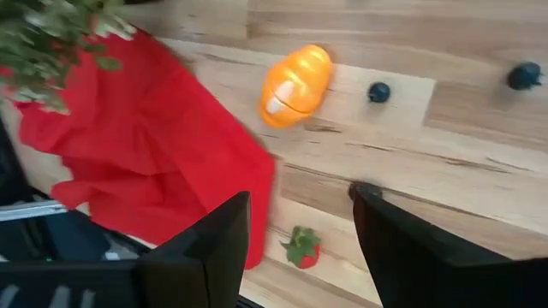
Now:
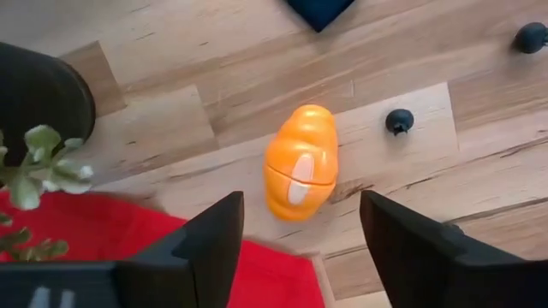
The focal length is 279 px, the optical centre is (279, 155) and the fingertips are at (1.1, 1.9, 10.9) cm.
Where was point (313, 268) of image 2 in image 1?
[274, 167]
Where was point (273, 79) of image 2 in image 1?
[304, 12]
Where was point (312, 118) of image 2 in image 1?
[313, 58]
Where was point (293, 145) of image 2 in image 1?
[286, 71]
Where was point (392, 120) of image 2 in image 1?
[372, 89]
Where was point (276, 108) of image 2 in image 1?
[296, 37]
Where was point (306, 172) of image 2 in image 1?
[285, 95]
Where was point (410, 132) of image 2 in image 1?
[386, 106]
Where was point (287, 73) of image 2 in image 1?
[317, 12]
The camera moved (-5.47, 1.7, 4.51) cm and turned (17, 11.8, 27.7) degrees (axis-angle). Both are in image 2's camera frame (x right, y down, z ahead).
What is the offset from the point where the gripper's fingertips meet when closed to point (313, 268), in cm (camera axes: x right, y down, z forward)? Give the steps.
Match in image 1: (274, 167)
Lens distortion: small
Corrected for the turn = (274, 167) rotated by (-17, -11.8, -27.7) degrees = (243, 267)
Parallax in x = 243 - 313 = -70 px
Pixels from centre = 243 - 279 = -36 px
Depth = (focal length * move right - pixels from centre * move ahead) / parallax = (279 * (-5.47) - (-36) * 4.51) / (-70) = (-1526.13 - (-162.36)) / (-70) = -1363.77 / (-70) = 19.5 cm
Right of the camera = (x - centre x) * depth / focal length = (313 - 279) * 19.5 / 279 = 2.4 cm
Down from the camera = (y - centre y) * depth / focal length = (268 - 155) * 19.5 / 279 = 7.9 cm
Offset = (right, down, depth) - fingertips = (2.4, 7.9, 19.5) - (1.1, 1.9, 10.9) = (1.3, 6.0, 8.6) cm
Would closing now pinch that exact spot? no
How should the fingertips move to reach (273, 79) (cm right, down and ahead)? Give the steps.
Match in image 1: (304, 12)
Lens distortion: small
Corrected for the turn = (304, 12) rotated by (-17, -11.8, -27.7) degrees = (203, 118)
Parallax in x = 203 - 273 = -70 px
Pixels from centre = 203 - 279 = -76 px
Depth = (focal length * move right - pixels from centre * move ahead) / parallax = (279 * (-5.47) - (-76) * 4.51) / (-70) = (-1526.13 - (-342.76)) / (-70) = -1183.37 / (-70) = 16.9 cm
Right of the camera = (x - centre x) * depth / focal length = (273 - 279) * 16.9 / 279 = -0.4 cm
Down from the camera = (y - centre y) * depth / focal length = (79 - 155) * 16.9 / 279 = -4.6 cm
Offset = (right, down, depth) - fingertips = (-0.4, -4.6, 16.9) - (1.1, 1.9, 10.9) = (-1.5, -6.5, 6.0) cm
Would closing now pinch that exact spot? no
